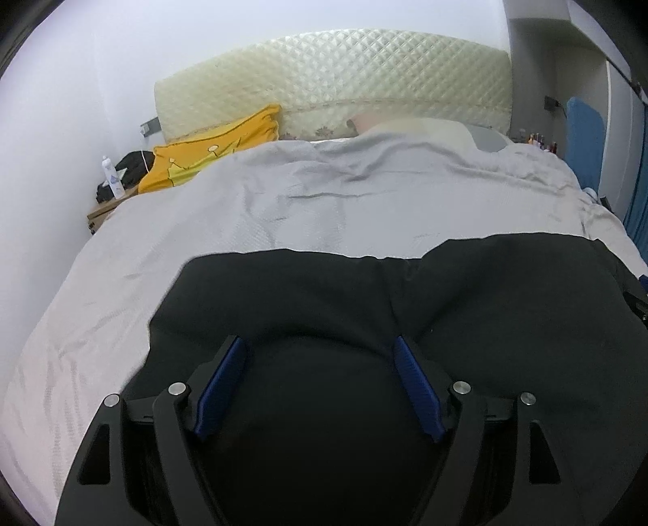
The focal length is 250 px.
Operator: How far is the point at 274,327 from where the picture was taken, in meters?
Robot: 0.129
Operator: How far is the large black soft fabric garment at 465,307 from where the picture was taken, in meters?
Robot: 0.131
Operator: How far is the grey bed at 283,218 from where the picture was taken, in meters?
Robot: 0.440
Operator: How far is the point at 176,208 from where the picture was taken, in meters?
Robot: 0.530
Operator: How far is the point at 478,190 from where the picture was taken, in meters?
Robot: 0.460
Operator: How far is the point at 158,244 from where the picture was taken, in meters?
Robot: 0.443
